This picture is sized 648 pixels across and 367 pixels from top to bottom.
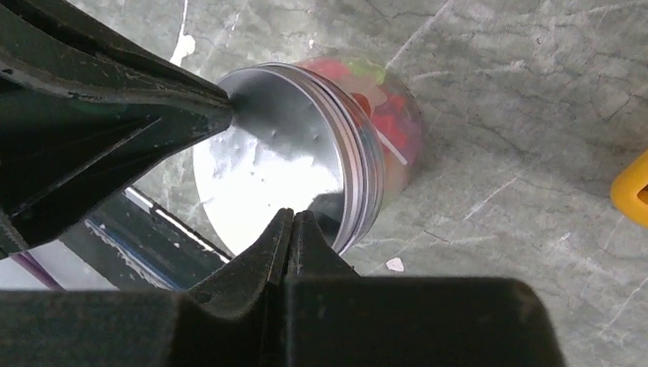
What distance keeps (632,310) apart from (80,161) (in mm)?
220

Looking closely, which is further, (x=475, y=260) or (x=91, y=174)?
(x=475, y=260)

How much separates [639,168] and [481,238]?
7.4 cm

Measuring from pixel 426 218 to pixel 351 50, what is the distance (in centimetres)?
9.1

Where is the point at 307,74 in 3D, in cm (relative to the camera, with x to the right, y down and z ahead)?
(-0.6, -4.0, 15.4)

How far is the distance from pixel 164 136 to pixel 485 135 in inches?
5.23

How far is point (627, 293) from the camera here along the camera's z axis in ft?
0.608

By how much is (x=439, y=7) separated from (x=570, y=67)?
56 millimetres

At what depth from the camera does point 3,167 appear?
10.7 centimetres

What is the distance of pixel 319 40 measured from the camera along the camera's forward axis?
0.685ft

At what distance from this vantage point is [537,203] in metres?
0.189

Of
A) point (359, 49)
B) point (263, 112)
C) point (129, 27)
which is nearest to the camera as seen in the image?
point (263, 112)

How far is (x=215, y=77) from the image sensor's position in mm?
248

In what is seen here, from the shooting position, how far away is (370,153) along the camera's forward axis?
153 mm

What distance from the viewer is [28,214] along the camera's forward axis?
0.400ft

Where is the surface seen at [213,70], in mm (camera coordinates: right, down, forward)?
(-65, -67, 248)

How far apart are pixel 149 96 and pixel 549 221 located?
0.556ft

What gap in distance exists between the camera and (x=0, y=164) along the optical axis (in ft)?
0.348

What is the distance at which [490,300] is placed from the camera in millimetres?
34

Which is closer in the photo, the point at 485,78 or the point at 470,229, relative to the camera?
the point at 485,78

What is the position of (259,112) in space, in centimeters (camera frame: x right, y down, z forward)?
(-2.4, -2.6, 15.7)

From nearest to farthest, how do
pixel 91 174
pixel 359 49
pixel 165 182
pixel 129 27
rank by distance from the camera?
pixel 91 174, pixel 359 49, pixel 129 27, pixel 165 182

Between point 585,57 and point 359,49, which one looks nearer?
point 585,57
